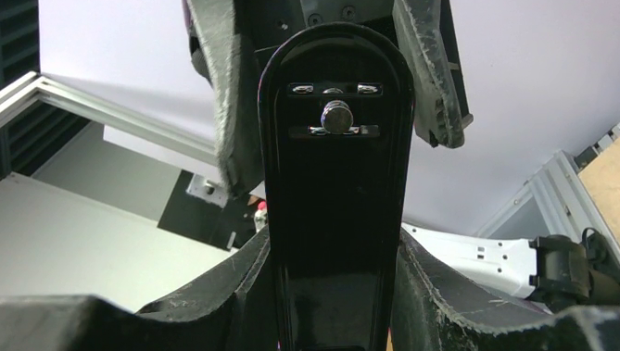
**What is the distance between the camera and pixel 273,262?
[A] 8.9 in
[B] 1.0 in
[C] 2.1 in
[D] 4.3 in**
D

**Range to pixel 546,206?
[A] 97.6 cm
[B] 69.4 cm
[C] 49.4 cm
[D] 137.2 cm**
B

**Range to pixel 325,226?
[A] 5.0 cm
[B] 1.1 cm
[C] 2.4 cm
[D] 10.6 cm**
D

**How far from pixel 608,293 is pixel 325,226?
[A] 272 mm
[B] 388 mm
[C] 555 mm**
C

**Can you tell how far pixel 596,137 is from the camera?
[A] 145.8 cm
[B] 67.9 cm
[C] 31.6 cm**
B

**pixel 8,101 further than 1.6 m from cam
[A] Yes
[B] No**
B

